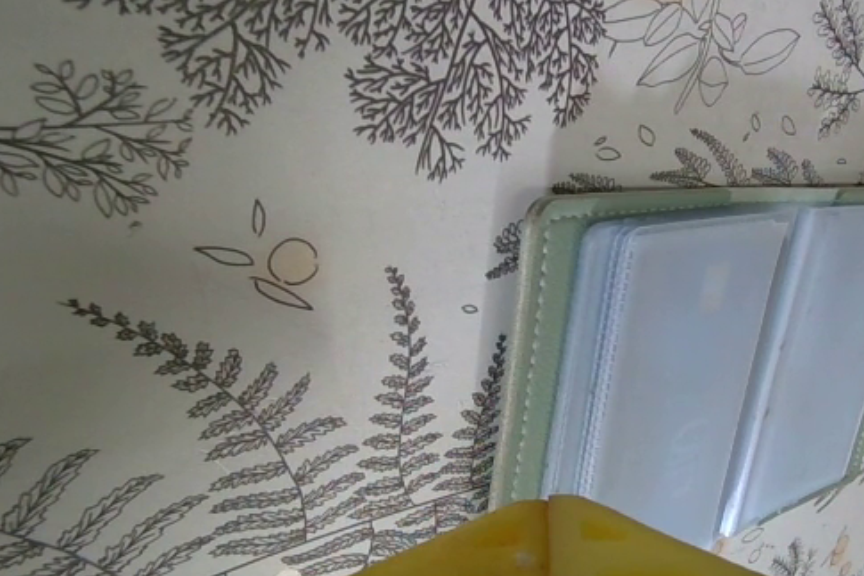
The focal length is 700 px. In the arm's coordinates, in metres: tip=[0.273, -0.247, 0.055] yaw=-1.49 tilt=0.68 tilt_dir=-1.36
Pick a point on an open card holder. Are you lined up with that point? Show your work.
Open card holder: pixel (727, 350)
Where the gripper would land, going straight down: (406, 411)
Offset right in the image ≈ 0.076 m
Offset up in the image ≈ -0.008 m (as if seen from straight overhead; perspective puts the point's pixel above the landing spot)
Image right, in the arm's axes = (cos(yaw), sin(yaw)) = (cos(-1.49), sin(-1.49)) = (0.081, -0.997)
Image up, in the arm's axes = (-sin(yaw), cos(yaw)) = (0.997, 0.081)
Move = offset right * image right + offset up * image up = 0.076 * (0.081, -0.997) + (-0.008) * (0.997, 0.081) = (-0.002, -0.076) m
Goal = tip + move = (0.273, -0.247) + (-0.002, -0.076) = (0.271, -0.323) m
Length of the move = sqrt((-0.002)^2 + (-0.076)^2) = 0.076 m
Lined up (within 0.02 m)? 0.076 >= 0.02, so no
